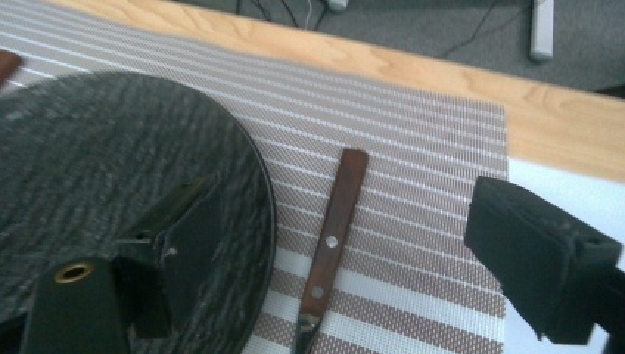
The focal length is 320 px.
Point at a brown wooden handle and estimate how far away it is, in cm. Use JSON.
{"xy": [354, 158], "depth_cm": 19.4}
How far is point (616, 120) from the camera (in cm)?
25.1
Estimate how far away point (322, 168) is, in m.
0.202
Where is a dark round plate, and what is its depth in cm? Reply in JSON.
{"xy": [114, 136], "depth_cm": 19.0}
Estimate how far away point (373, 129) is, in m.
0.218
